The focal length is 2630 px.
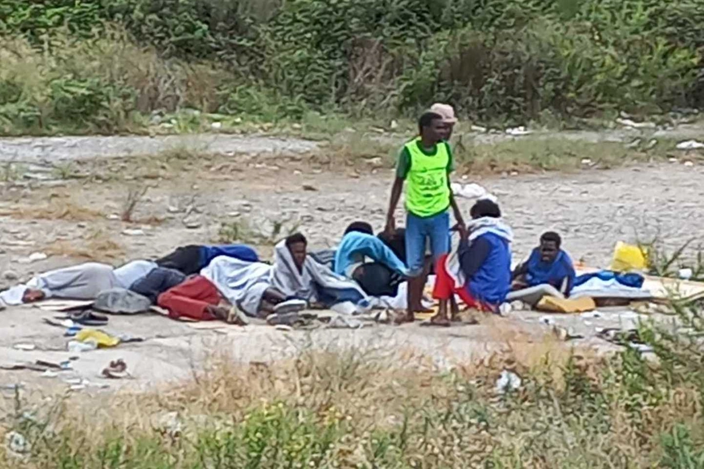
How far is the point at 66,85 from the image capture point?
30.5 metres

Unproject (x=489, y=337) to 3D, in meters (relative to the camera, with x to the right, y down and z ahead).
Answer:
(0.72, 0.54, 13.73)

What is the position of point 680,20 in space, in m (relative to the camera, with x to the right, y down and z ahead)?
(4.76, -3.12, 38.25)

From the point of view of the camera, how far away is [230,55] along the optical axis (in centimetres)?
3783

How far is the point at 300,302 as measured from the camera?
49.9 feet

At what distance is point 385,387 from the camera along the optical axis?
1021 centimetres

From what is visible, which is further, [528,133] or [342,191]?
[528,133]

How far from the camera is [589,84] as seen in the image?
116ft

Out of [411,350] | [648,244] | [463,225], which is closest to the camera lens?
[411,350]

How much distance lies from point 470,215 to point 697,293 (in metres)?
5.18

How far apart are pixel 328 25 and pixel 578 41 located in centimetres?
372

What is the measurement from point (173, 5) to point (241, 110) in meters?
4.86

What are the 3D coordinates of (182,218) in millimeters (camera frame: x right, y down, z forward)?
(-1380, -130, 21501)

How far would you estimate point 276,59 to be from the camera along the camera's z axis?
36.9m

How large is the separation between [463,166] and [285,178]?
2020 millimetres

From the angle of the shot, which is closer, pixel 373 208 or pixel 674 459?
pixel 674 459

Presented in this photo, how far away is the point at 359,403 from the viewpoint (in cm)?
961

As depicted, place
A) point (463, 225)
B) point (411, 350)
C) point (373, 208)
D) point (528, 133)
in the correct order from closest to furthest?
point (411, 350) → point (463, 225) → point (373, 208) → point (528, 133)

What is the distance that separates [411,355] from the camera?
39.1 feet

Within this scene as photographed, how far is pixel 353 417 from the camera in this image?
922 centimetres

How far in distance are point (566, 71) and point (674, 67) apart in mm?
2399

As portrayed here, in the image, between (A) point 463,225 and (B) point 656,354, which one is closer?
(B) point 656,354

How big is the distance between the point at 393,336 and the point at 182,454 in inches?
222
